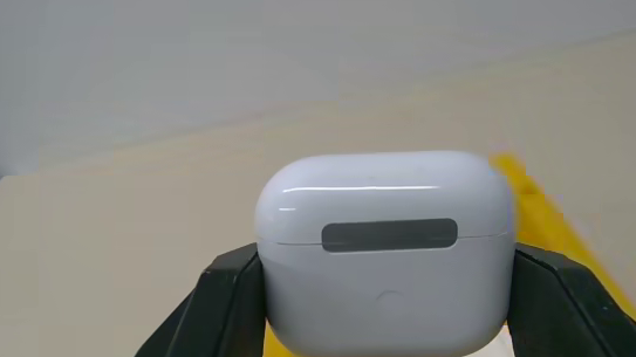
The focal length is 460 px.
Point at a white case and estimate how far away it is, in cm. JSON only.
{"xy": [385, 249], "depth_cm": 8.2}
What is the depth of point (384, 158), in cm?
8.5
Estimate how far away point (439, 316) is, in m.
0.086
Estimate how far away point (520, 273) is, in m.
0.088
